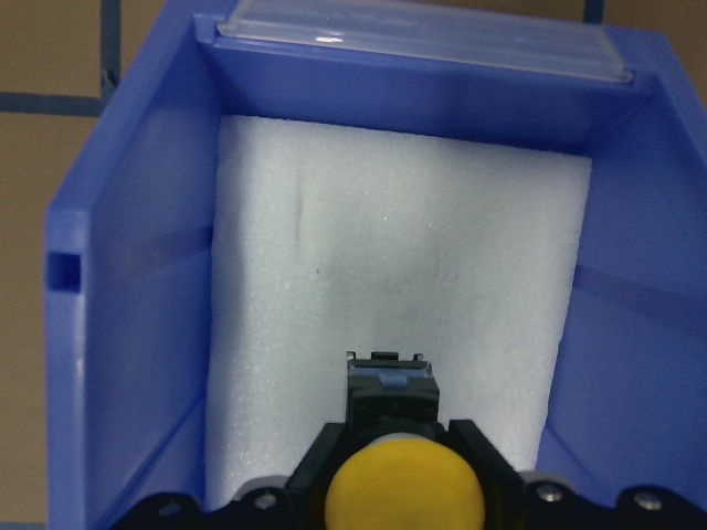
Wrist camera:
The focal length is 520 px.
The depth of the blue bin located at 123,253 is 0.154 meters.
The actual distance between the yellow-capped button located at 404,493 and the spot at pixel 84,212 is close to 0.105 meters.
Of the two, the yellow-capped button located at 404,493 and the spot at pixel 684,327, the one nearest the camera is the yellow-capped button located at 404,493.
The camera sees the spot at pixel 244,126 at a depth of 0.228 meters.
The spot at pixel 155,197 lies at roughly 0.172 meters from the camera.
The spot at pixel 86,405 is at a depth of 0.141 meters.
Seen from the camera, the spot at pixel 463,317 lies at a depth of 0.246 meters.
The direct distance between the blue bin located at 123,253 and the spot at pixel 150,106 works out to 0.047 meters.
